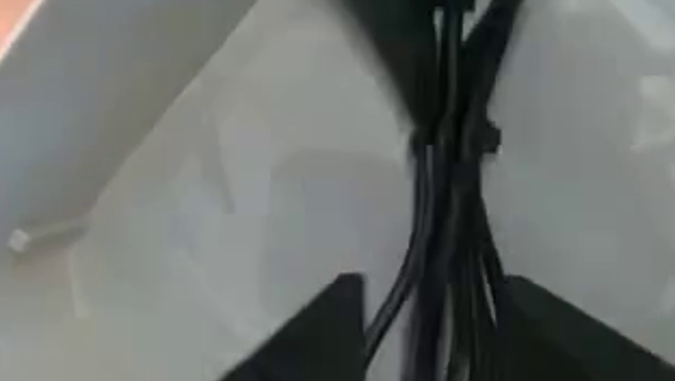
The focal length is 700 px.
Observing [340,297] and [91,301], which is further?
[91,301]

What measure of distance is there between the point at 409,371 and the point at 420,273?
20 mm

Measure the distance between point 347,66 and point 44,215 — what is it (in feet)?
0.23

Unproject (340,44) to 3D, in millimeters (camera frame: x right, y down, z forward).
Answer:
(1, -31, 151)

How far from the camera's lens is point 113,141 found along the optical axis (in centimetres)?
15.3

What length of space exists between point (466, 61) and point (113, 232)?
93 mm

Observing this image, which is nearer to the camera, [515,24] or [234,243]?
[515,24]

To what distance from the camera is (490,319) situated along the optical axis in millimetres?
139

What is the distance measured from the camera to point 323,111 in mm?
153

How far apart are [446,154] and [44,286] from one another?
0.330ft

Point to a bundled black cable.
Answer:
(444, 57)

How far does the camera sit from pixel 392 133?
5.90 inches

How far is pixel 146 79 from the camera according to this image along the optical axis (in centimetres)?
13.9

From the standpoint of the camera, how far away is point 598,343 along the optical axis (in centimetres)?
8.0

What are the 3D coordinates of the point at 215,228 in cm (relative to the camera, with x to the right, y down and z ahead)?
(-2.8, 0.9, 16.3)

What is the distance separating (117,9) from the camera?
11.5 cm

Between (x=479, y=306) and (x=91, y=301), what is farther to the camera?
(x=91, y=301)

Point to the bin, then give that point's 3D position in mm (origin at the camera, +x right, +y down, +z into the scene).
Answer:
(115, 57), at (-39, -23, 125)

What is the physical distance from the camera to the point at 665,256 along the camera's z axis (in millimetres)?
137
